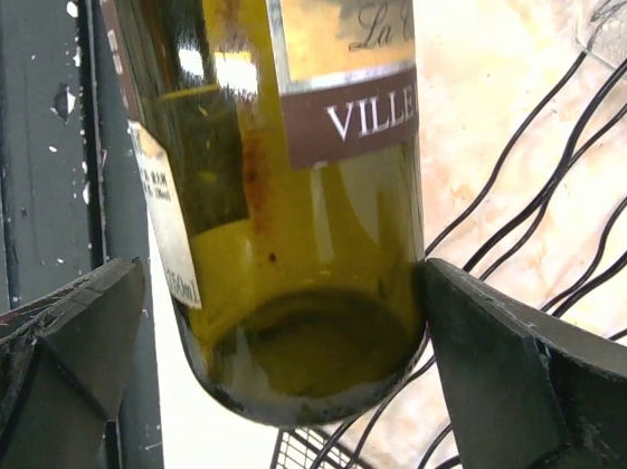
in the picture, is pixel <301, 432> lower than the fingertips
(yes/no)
Yes.

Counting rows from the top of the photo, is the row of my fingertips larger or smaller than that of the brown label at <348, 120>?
The row number is larger for the fingertips.

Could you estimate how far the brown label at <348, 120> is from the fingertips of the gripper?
Estimated at 6.5cm.

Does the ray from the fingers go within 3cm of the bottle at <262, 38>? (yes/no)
No

